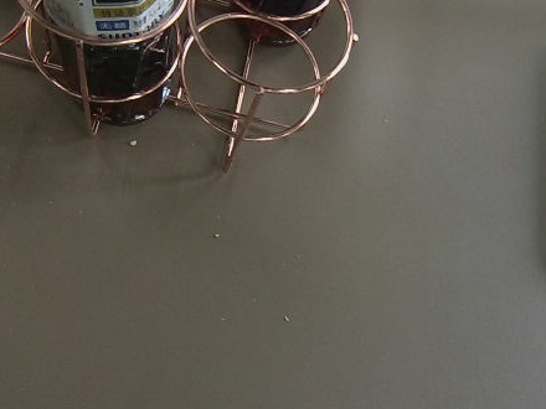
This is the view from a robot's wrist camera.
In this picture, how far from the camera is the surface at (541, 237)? 43.6 cm
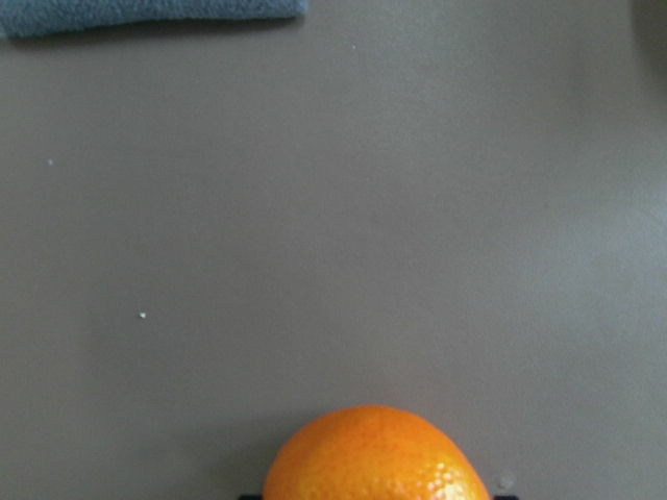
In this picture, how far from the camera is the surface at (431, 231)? 18.4 cm
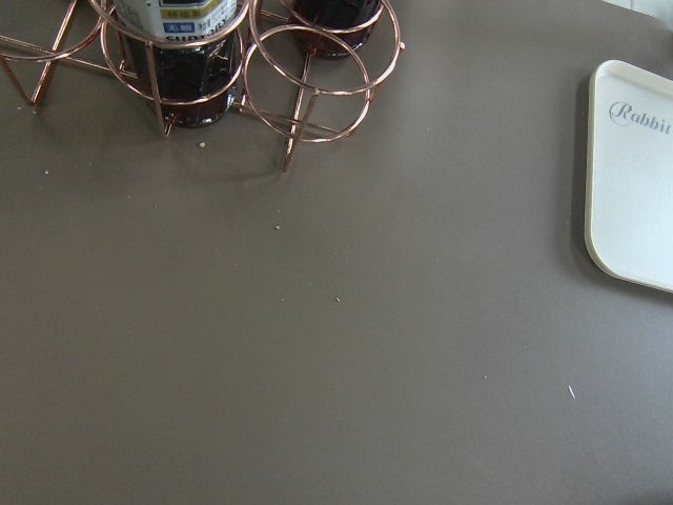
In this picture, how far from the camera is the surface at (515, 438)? 37.1 cm
